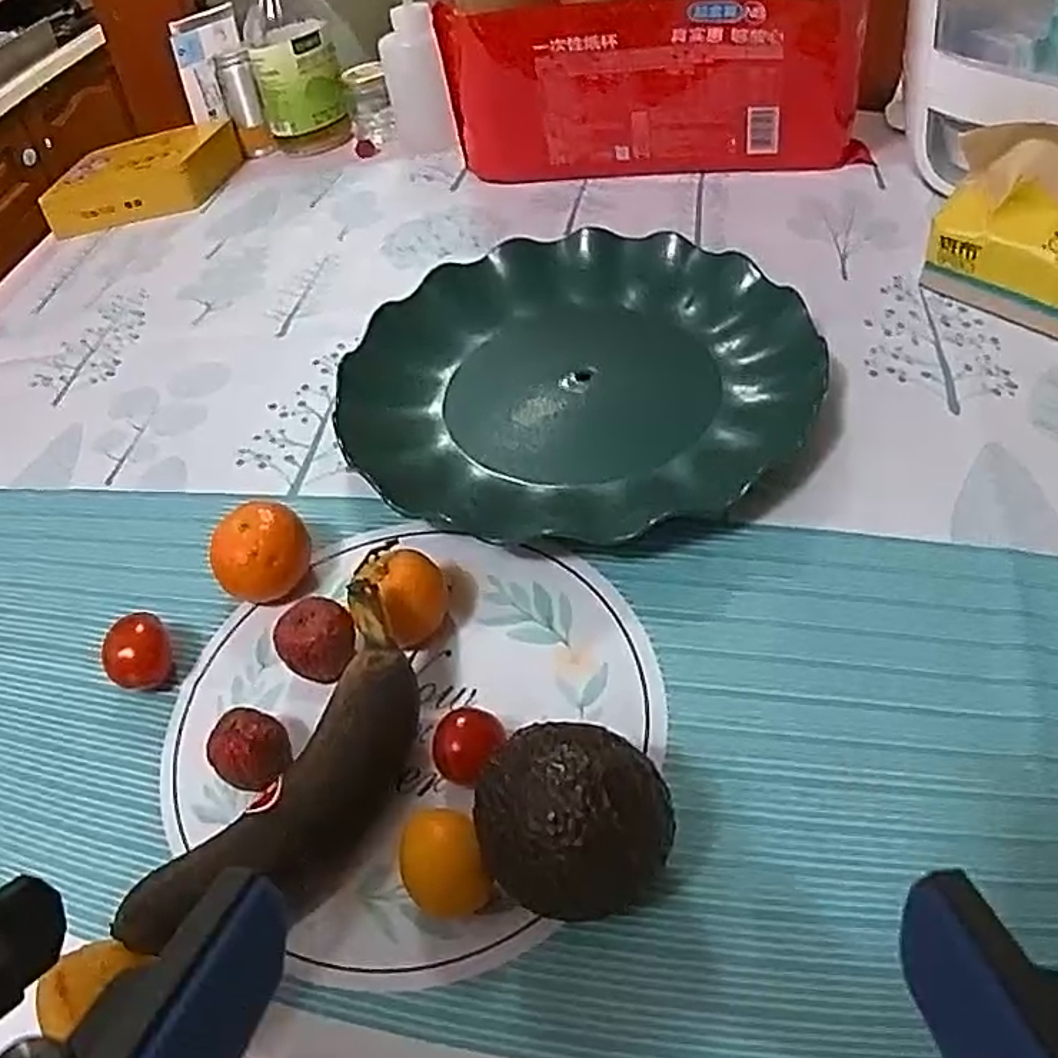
Using only one horizontal arrow key, which one, right or left, walks a crosshair from the blackened banana onto the avocado?
=> right
From the camera's view, would pushing the blackened banana on its right side make it slide toward the avocado?
=> no
